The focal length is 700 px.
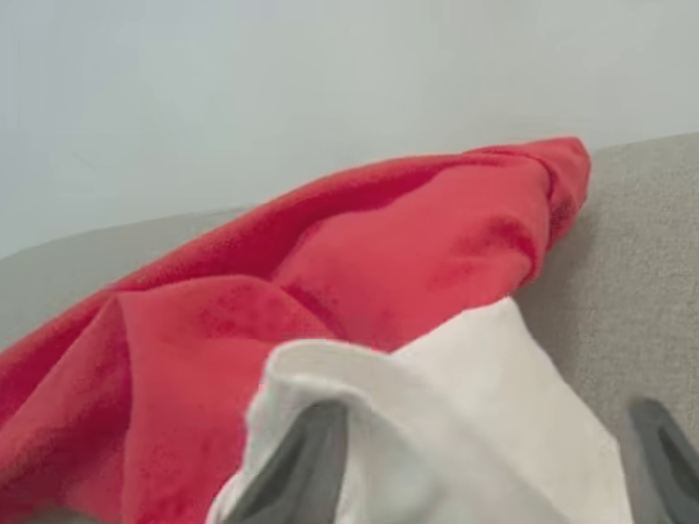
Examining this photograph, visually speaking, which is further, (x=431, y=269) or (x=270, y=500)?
(x=431, y=269)

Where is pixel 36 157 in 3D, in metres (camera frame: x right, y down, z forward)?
(-0.341, -0.109, 0.898)

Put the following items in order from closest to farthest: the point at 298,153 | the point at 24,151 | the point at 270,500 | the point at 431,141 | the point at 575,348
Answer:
the point at 270,500
the point at 575,348
the point at 431,141
the point at 298,153
the point at 24,151

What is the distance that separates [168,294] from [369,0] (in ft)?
1.529

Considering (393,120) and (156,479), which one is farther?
(393,120)

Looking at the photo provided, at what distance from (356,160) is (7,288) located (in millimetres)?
312

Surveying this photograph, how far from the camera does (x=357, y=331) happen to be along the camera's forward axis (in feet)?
0.738

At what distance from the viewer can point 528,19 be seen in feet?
1.884

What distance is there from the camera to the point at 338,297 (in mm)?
232

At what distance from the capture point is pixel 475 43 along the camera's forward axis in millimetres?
604

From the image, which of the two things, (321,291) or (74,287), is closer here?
(321,291)

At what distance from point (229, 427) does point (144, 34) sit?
0.619 m

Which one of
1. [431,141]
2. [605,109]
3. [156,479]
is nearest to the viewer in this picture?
[156,479]

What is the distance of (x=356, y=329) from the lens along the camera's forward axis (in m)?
0.225

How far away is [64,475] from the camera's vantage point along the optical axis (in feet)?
0.881

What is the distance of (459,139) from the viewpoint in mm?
641

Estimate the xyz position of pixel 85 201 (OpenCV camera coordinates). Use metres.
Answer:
(-0.292, -0.062, 0.895)

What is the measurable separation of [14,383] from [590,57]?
472 mm

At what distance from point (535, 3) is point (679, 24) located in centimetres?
11.3

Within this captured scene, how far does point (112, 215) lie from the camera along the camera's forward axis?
2.902 ft

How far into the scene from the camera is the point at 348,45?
2.158 feet

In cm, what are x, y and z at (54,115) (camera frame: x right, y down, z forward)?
(-30.3, -14.8, 85.4)

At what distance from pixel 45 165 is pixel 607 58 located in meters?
0.638
